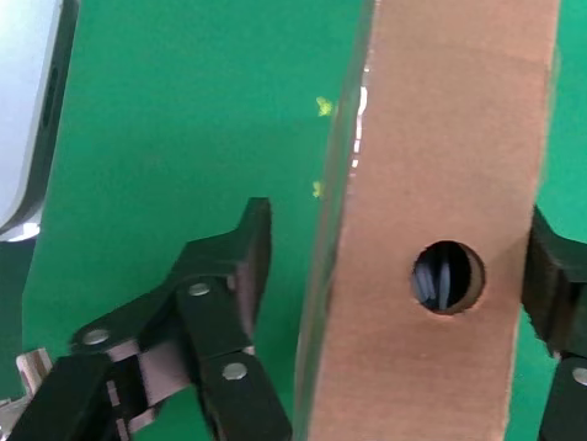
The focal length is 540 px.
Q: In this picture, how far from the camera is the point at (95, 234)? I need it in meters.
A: 0.39
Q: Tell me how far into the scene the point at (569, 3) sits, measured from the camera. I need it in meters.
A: 0.36
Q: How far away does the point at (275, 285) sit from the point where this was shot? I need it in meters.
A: 0.38
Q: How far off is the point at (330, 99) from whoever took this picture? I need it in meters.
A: 0.37
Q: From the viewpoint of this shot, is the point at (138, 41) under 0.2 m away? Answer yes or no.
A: no
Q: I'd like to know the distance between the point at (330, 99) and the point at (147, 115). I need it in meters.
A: 0.13
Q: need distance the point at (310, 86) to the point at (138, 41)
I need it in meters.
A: 0.12
